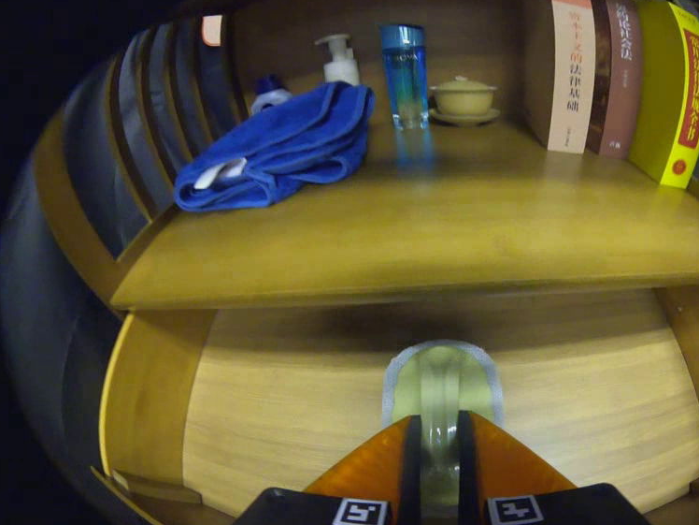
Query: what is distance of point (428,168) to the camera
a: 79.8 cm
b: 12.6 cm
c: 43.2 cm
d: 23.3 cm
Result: d: 23.3 cm
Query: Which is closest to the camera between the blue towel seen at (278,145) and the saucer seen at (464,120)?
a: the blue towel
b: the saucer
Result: a: the blue towel
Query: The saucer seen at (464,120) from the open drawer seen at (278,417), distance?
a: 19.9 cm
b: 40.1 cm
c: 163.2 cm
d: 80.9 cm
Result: b: 40.1 cm
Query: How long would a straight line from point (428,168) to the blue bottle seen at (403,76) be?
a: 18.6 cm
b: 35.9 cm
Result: a: 18.6 cm
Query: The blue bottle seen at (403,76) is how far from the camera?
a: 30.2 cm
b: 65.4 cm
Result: a: 30.2 cm
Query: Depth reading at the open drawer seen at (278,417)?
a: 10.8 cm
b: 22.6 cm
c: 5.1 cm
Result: b: 22.6 cm
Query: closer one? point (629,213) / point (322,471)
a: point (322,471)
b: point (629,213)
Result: b: point (629,213)
